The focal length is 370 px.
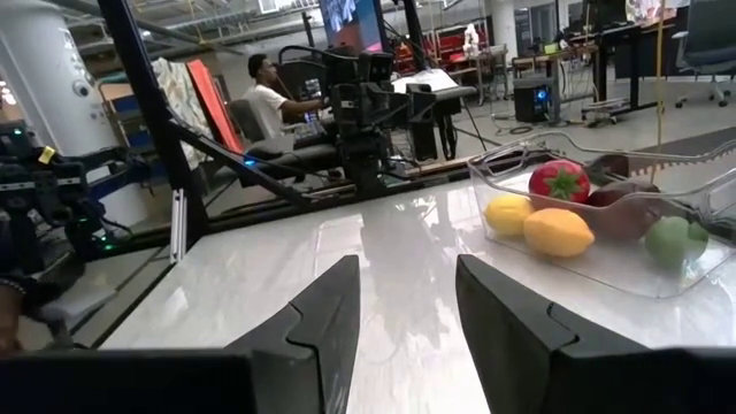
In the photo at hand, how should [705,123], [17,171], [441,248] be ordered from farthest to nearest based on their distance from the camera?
[705,123]
[17,171]
[441,248]

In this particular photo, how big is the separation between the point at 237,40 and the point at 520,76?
378.6cm

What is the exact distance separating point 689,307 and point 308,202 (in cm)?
61.1

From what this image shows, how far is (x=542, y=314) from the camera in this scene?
0.07 meters

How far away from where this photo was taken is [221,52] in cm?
467.0

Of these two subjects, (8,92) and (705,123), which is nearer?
(8,92)

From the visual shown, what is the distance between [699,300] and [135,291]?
69.6 centimetres

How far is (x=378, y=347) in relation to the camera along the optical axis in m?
0.34

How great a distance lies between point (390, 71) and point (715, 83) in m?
6.01

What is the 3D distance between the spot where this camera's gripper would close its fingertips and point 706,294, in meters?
0.35

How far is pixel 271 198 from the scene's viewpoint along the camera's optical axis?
3.130 ft

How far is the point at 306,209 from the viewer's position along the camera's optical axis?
77.1 cm

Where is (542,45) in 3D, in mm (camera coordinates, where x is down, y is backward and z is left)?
(-2068, -4685, -2153)

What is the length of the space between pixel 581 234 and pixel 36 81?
14.070 feet

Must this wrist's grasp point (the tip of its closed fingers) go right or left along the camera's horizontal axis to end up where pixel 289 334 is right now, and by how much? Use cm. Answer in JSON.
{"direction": "left", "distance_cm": 2.4}

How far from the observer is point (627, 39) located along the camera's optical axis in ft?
14.19

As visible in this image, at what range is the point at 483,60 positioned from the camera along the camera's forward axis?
5.09 m

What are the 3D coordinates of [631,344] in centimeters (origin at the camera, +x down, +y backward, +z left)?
(2.2, -6.0, -4.2)

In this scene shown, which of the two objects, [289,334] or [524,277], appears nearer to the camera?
[289,334]

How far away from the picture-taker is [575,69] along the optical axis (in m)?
4.90

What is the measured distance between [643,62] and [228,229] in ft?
18.33

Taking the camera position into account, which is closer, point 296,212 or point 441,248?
point 441,248

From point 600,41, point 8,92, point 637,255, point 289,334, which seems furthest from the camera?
point 600,41

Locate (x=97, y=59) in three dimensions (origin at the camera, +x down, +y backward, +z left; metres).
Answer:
(-1.778, -4.385, 3.257)

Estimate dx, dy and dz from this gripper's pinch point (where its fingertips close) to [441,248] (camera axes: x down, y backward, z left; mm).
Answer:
(35, -394, -83)

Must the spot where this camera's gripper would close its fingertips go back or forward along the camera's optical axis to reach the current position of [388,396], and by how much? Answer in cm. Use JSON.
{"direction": "forward", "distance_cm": 17.7}

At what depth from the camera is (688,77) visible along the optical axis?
4.88m
